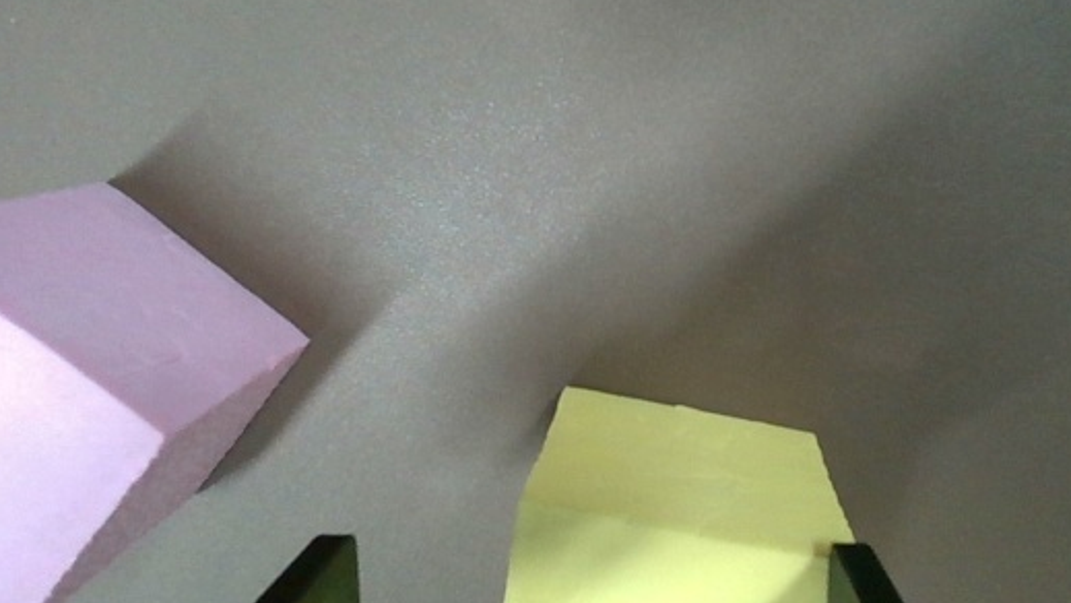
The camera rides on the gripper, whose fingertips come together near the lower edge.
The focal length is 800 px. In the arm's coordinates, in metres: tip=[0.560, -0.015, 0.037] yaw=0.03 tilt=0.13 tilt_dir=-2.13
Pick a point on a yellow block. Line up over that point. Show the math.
Yellow block: pixel (667, 583)
Where the gripper would land: (593, 584)
Offset right in the picture ≈ 0.016 m
Offset up in the picture ≈ 0.012 m
Picture right, in the arm's axes = (cos(yaw), sin(yaw)) = (cos(0.03), sin(0.03)) = (1.000, 0.030)
Picture up, in the arm's axes = (-sin(yaw), cos(yaw)) = (-0.030, 1.000)
Move = offset right * picture right + offset up * picture up = 0.016 * (1.000, 0.030) + 0.012 * (-0.030, 1.000) = (0.016, 0.012) m
Goal = tip + move = (0.560, -0.015) + (0.016, 0.012) = (0.576, -0.003) m
Length of the move = sqrt(0.016^2 + 0.012^2) = 0.02000 m
Lined up before the move (within 0.02 m)? 0.02000 >= 0.02, so no
